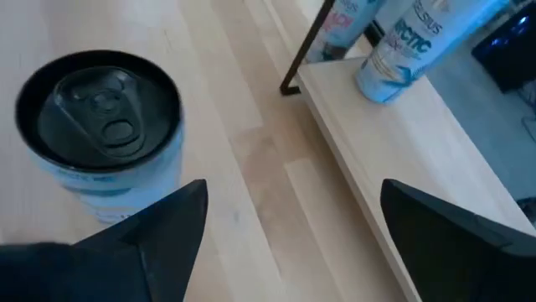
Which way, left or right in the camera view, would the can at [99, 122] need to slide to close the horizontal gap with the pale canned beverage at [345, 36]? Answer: right
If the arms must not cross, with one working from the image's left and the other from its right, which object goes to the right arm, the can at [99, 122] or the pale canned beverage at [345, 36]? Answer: the pale canned beverage
